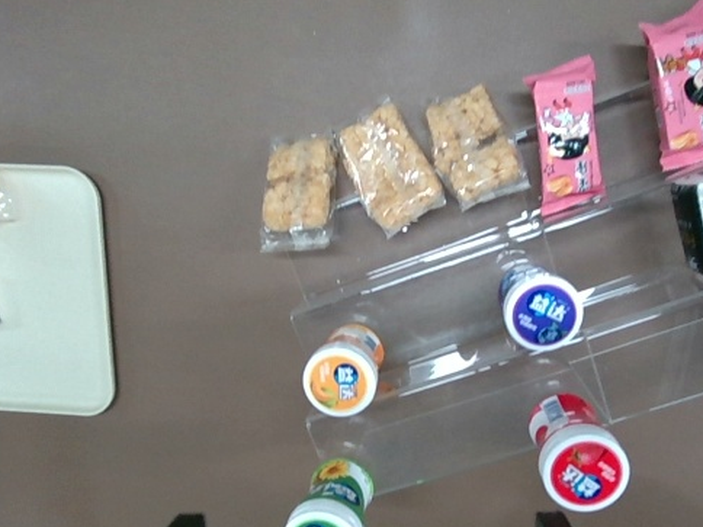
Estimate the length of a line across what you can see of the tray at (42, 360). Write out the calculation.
Physical span: about 26.9 cm
Opposite edges: (27, 166), (27, 411)
Apparent span = 411 - 166 = 245 px
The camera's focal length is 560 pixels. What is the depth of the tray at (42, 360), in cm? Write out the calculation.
Depth = focal length * physical span / apparent span = 560 * 26.9 / 245 = 61.5 cm
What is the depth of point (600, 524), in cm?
61.6
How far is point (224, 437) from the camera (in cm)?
62.1
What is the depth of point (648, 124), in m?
0.521
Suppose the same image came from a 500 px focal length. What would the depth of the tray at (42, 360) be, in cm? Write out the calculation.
Depth = focal length * physical span / apparent span = 500 * 26.9 / 245 = 54.9 cm
